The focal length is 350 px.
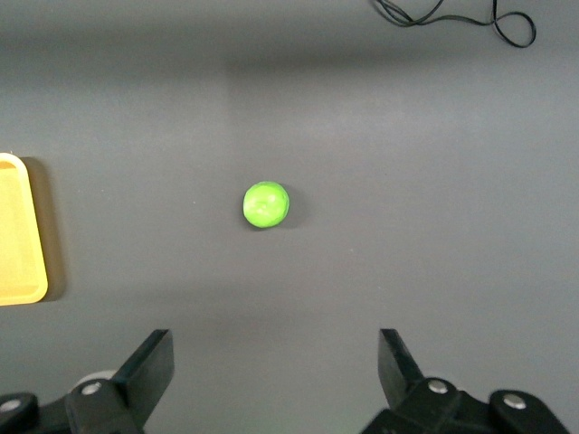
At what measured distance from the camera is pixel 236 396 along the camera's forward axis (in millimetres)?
664

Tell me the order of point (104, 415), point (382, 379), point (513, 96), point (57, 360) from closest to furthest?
point (104, 415)
point (382, 379)
point (513, 96)
point (57, 360)

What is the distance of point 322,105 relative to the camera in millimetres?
596

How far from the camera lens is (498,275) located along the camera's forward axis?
62.8cm

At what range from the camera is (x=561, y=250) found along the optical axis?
2.036 feet

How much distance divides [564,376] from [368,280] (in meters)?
0.415

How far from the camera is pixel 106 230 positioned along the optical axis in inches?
24.70

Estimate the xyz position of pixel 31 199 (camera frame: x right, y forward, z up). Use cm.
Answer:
(-44.9, 59.7, 3.3)

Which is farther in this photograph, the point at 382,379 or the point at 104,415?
the point at 382,379

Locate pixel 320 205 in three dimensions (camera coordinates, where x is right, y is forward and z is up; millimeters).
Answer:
(51, 617, 22)

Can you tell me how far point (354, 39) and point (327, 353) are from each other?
556mm

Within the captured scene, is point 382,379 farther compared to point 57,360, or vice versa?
point 57,360

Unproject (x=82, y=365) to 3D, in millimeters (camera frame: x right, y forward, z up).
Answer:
(-398, 661, -281)

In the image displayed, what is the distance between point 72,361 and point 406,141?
29.06 inches

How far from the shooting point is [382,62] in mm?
586

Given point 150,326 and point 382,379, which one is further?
point 150,326

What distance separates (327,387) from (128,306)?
402mm

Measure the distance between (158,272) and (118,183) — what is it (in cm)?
17.4

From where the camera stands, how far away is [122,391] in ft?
0.367

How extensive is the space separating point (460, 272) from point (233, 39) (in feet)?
1.860

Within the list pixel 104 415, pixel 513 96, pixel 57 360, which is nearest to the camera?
pixel 104 415

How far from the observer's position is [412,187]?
611 mm

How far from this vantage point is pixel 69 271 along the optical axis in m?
0.638
